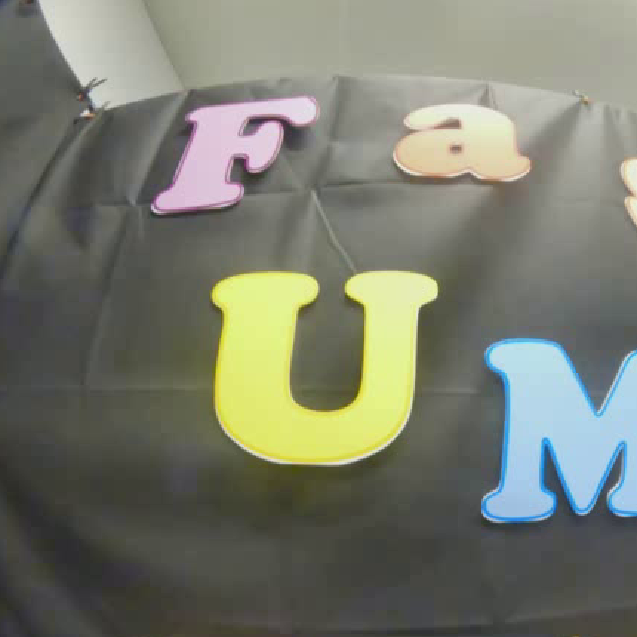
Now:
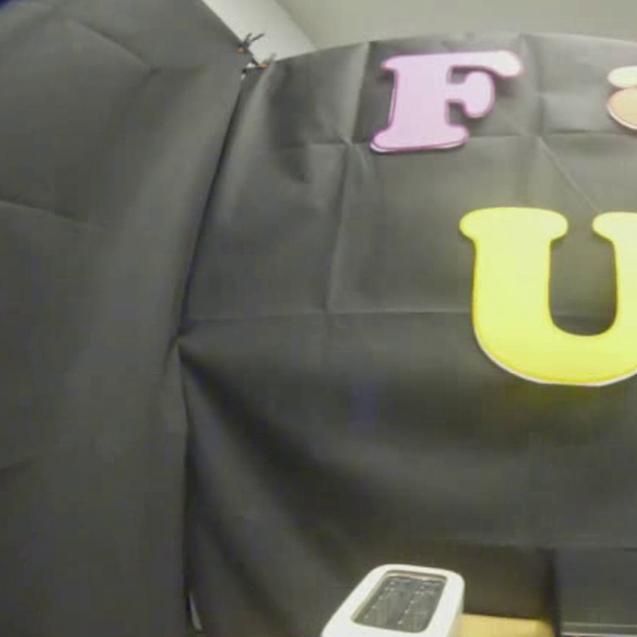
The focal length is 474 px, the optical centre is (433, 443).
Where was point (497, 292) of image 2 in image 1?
[238, 366]
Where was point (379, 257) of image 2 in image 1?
[136, 327]
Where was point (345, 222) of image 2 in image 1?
[113, 290]
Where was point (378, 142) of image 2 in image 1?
[157, 204]
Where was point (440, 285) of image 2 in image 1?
[191, 358]
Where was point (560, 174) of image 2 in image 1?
[325, 231]
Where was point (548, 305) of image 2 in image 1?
[290, 379]
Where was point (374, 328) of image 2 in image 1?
[124, 402]
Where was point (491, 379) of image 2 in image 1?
[238, 457]
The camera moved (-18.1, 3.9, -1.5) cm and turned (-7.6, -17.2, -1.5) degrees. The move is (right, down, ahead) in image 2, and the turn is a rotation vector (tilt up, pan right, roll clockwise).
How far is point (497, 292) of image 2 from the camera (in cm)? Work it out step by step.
Match in image 1: (238, 366)
Lens distortion: too large to triangulate
Depth: about 70.6 cm
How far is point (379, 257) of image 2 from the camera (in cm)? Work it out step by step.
Match in image 1: (136, 327)
Lens distortion: too large to triangulate
Depth: about 74.0 cm
